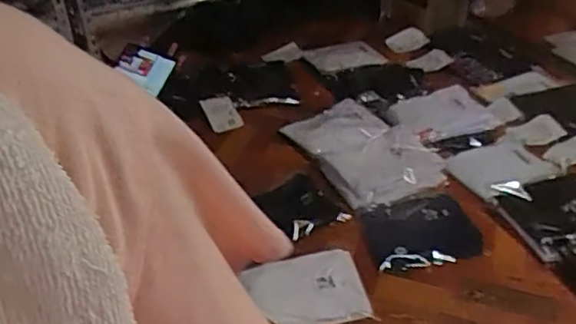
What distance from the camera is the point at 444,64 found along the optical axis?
231.4 cm

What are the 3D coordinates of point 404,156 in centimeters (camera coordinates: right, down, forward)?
(34.7, -1.7, 174.4)

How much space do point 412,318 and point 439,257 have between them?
0.696ft

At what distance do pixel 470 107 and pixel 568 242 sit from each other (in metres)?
0.674

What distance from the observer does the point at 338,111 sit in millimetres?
2024

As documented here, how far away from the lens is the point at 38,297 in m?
0.161

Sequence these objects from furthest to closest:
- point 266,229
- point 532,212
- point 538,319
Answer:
point 532,212
point 538,319
point 266,229

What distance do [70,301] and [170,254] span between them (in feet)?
0.204

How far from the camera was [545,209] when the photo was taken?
1516 mm

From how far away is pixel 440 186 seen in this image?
1.664 meters

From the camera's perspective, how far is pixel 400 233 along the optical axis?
1.533 m

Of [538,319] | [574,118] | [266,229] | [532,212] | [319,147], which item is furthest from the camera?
[574,118]

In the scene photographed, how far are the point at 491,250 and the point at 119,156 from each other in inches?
56.69

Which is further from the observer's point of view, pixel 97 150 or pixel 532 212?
pixel 532 212

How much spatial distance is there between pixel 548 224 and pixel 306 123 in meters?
0.843

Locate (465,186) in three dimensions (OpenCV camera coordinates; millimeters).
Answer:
(501, 71, 1655)

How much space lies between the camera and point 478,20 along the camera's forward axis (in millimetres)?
2635

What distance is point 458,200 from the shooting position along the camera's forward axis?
1.623 metres

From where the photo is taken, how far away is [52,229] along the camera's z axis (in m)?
0.157

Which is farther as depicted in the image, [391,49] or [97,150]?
[391,49]

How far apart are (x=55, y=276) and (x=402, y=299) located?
1293 mm

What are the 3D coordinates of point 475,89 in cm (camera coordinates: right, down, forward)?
(74.2, -28.7, 230.8)

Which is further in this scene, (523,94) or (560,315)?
(523,94)
